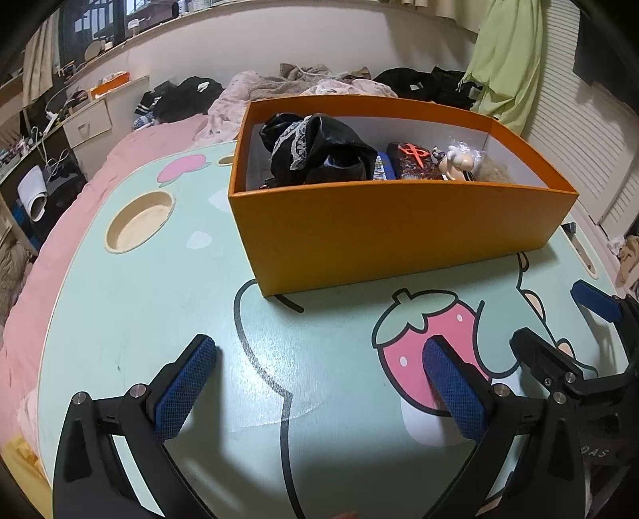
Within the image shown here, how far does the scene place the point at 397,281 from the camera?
0.14 m

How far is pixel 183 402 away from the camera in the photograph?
0.239 feet

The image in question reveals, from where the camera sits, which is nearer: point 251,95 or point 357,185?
point 357,185

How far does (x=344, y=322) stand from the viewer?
0.12 metres

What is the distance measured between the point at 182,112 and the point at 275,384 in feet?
3.90

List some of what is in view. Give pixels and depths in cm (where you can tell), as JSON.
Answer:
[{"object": "orange box", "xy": [399, 232], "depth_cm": 10.3}, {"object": "black lace-trimmed cloth", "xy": [316, 152]}, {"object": "mint-green cartoon table", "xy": [160, 319], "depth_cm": 11.8}, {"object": "small pale figurine", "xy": [459, 160], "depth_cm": 15.1}, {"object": "pink bed", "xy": [60, 280]}]

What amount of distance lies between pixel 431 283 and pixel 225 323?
119mm

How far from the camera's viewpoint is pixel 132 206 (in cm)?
18.0

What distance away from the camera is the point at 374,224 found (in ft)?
0.32

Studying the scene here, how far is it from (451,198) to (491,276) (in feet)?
0.29

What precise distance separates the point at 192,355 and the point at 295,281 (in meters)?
0.06

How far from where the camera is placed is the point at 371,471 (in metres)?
0.08

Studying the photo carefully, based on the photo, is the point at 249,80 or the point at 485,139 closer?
the point at 485,139

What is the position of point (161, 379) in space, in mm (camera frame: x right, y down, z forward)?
(-58, 41, 70)

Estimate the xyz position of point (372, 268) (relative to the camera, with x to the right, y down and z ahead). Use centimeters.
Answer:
(2.8, 0.0, 12.6)

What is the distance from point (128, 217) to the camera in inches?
6.94

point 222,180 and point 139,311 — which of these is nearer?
point 139,311

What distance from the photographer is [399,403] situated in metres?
0.10
